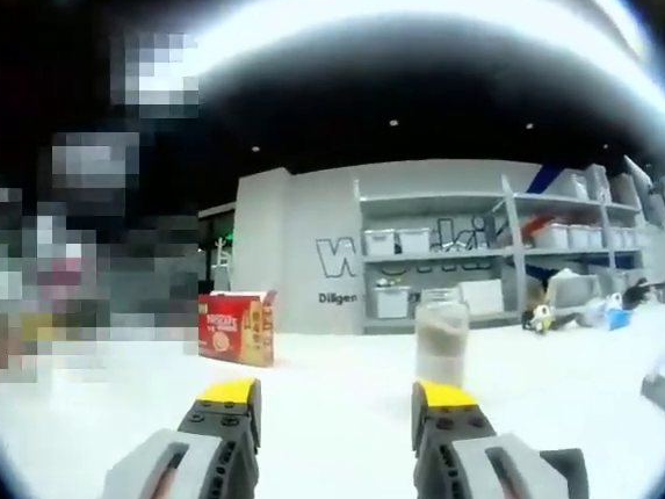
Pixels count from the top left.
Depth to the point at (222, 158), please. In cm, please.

275.2 centimeters

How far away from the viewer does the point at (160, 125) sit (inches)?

75.6 inches

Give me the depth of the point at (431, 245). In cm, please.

259.9 centimeters

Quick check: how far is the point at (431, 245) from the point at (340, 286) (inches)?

44.7 inches

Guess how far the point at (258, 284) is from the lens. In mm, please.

2828 millimeters

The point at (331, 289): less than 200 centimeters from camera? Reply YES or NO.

NO

